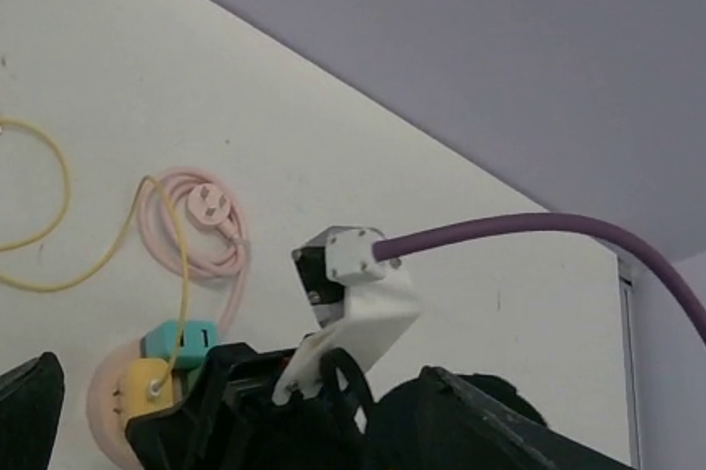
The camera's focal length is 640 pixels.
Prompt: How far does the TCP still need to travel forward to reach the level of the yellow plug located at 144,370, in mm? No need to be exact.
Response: Around 143 millimetres.

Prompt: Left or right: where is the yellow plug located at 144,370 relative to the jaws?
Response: Left.

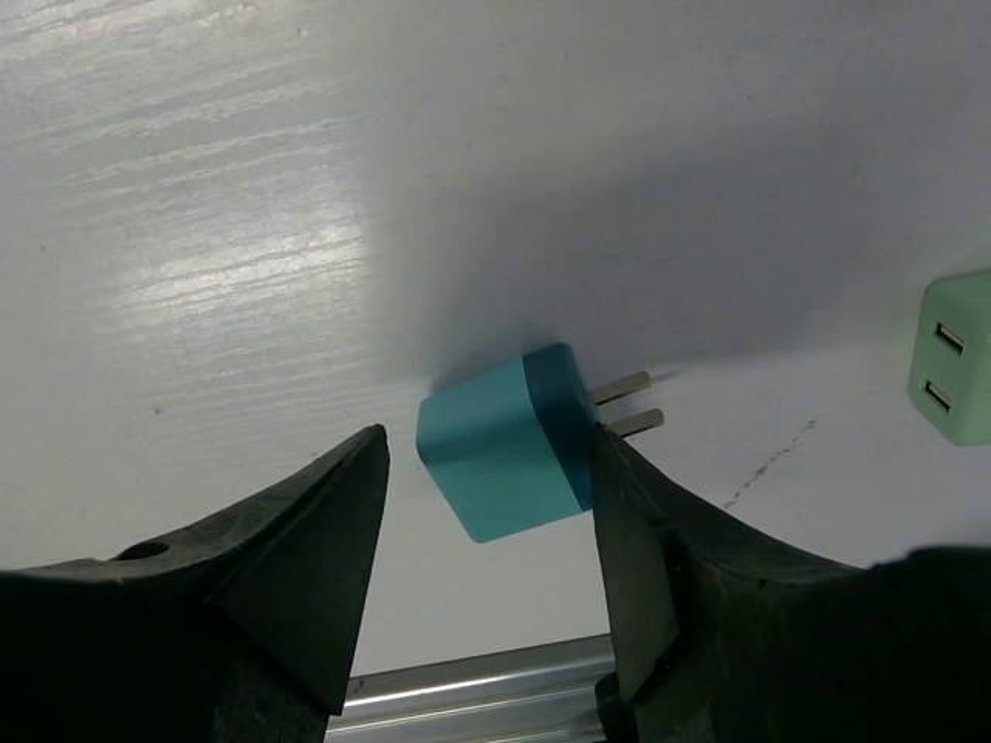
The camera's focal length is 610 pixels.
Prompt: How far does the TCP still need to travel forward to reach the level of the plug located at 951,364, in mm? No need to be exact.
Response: Around 20 millimetres.

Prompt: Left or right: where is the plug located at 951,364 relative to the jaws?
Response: Right.

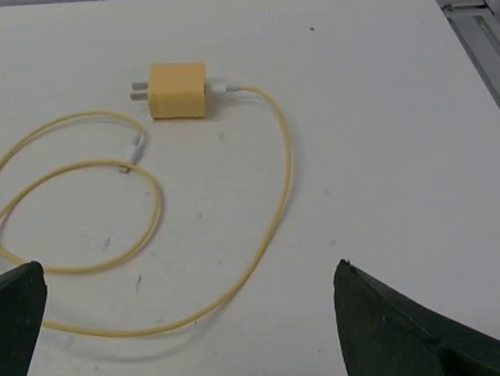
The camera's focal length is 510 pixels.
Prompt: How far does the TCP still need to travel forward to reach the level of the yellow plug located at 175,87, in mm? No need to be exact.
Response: Around 227 millimetres.

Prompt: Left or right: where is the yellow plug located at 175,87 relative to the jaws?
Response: Left.

